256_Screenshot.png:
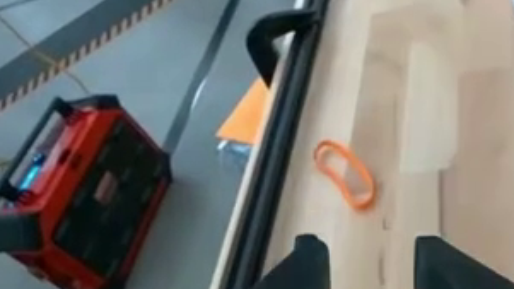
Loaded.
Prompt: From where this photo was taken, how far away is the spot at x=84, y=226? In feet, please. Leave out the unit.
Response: 5.2

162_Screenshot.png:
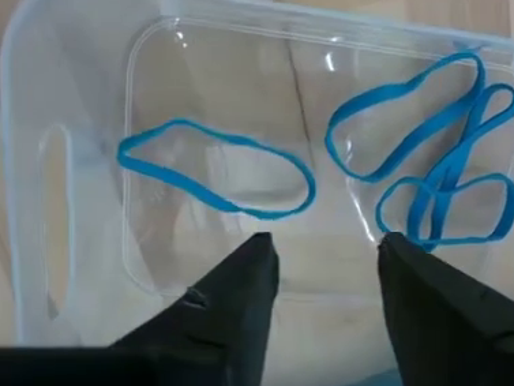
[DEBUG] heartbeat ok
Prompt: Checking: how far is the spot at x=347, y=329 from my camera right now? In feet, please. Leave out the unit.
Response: 0.7

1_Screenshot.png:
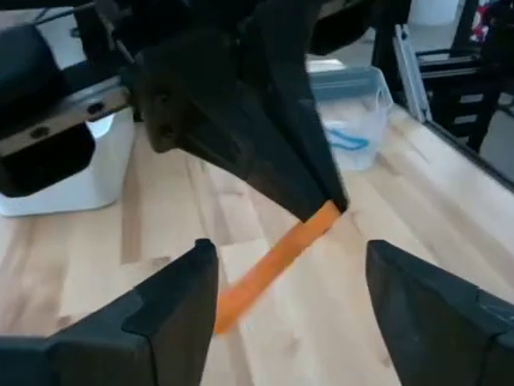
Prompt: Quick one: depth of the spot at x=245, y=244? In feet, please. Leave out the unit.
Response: 1.2

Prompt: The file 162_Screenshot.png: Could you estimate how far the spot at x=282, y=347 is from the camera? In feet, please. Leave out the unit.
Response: 0.7

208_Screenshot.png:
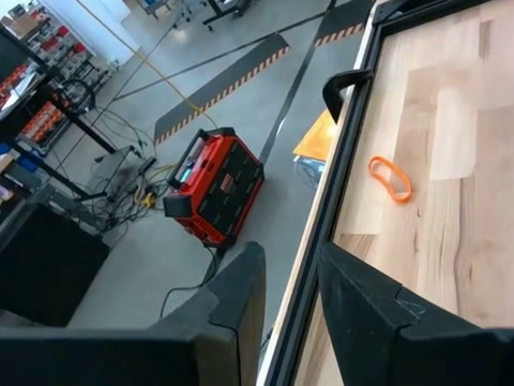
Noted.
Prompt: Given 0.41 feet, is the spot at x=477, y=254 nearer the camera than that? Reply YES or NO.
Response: NO

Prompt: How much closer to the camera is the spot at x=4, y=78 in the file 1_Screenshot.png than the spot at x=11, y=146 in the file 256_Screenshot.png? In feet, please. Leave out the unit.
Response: 8.4

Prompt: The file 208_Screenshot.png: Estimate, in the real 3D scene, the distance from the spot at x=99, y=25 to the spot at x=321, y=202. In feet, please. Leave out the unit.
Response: 19.2

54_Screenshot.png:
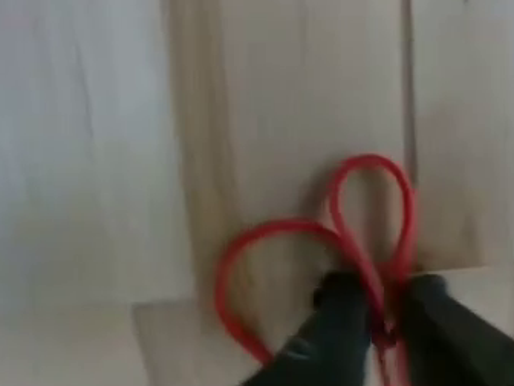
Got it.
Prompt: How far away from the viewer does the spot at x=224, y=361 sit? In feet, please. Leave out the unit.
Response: 0.3

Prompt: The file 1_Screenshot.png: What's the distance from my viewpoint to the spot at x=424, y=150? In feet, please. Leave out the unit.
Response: 1.6

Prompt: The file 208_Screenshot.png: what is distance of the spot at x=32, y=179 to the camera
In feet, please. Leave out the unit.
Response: 8.3

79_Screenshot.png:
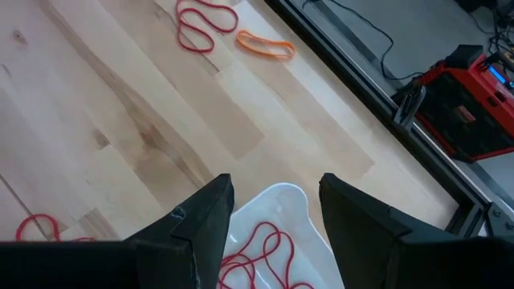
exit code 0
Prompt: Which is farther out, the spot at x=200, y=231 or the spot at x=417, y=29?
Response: spot at x=417, y=29

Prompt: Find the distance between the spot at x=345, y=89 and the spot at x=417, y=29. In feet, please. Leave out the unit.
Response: 6.1

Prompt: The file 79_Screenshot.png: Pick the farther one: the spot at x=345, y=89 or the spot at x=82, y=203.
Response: spot at x=345, y=89

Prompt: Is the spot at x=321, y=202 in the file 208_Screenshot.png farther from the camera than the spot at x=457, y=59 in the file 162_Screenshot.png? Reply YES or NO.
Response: YES

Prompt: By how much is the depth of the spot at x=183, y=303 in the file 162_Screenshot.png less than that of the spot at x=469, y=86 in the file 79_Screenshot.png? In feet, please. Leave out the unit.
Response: 3.6

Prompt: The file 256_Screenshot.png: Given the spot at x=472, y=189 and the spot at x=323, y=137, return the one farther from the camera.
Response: spot at x=323, y=137

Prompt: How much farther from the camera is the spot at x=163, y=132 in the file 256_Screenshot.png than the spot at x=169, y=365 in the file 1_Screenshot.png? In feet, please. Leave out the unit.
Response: 6.9

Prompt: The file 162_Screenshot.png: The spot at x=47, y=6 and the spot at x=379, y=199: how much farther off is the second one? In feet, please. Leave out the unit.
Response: 0.1

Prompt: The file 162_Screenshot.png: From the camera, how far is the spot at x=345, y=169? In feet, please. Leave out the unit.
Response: 0.6

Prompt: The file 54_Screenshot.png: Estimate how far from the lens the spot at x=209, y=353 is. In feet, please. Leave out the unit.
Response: 0.3

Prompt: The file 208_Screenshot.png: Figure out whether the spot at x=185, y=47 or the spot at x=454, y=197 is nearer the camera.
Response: spot at x=454, y=197

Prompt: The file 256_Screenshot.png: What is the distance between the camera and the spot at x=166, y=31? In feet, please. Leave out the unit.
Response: 8.9

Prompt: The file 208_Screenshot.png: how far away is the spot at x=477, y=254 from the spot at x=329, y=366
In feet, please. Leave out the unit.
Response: 0.5

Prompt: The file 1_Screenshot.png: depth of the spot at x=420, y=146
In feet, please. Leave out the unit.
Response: 1.6

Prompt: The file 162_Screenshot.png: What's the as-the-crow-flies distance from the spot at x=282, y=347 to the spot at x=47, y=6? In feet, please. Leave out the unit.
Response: 0.6

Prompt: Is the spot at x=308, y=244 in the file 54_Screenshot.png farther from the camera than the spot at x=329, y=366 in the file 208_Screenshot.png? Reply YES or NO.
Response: NO

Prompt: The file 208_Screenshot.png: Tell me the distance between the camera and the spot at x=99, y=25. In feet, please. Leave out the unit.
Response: 16.8

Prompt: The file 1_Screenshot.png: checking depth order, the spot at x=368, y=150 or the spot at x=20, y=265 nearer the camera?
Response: spot at x=20, y=265

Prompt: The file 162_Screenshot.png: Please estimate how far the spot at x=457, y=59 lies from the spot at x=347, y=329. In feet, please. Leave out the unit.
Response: 0.5

